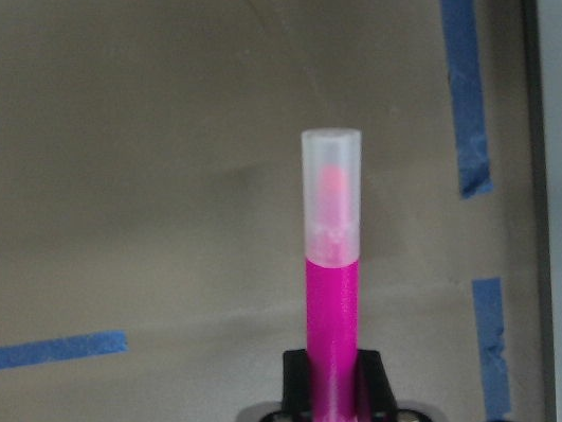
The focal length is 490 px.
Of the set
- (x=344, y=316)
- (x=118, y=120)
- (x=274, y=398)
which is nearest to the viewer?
(x=344, y=316)

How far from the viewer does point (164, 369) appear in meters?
0.197

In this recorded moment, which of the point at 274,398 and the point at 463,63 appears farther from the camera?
the point at 274,398

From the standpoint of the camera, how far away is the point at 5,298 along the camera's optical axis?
0.630 ft

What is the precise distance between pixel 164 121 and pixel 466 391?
5.96 inches

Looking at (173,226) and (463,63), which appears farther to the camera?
(173,226)

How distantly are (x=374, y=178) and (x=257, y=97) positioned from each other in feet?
0.157

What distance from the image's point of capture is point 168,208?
0.577ft

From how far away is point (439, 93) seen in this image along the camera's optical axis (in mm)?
157

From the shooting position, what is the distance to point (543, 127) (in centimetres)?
15.0

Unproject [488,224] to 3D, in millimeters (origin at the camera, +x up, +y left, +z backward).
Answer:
(-5, -72, -169)

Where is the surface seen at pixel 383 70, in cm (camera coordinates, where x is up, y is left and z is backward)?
(4.5, -3.3, -15.6)

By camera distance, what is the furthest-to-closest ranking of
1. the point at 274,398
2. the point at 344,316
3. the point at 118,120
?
the point at 274,398 > the point at 118,120 > the point at 344,316

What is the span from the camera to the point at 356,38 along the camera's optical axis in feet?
0.505

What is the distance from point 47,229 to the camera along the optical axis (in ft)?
0.596

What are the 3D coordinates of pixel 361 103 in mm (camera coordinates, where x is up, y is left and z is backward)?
(35, -26, -160)

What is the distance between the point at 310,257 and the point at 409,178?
49mm

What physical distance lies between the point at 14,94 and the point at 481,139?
157mm

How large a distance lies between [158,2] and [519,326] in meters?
0.168

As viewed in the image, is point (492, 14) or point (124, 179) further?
point (124, 179)

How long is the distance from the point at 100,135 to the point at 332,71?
82 millimetres

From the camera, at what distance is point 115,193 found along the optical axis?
0.576 ft

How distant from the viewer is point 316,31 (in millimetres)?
154
